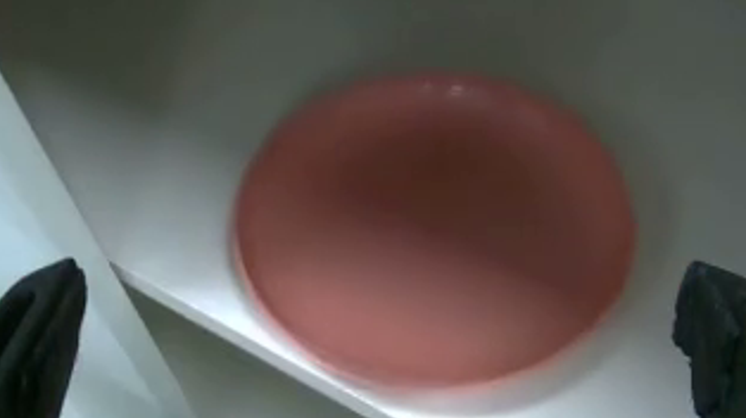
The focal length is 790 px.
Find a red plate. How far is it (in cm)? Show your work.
Position in the image: (435, 226)
Endpoints: (231, 252), (633, 211)
Size in the image = √((633 - 231)² + (252 - 211)²) = 404 px
True size ≈ 16.8 cm
Distance from the camera = focal length × true size / size in the image = 790 × 16.8 / 404 = 32.9 cm
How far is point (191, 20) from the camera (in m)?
0.431
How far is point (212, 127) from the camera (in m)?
0.390
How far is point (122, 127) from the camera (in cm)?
40.2
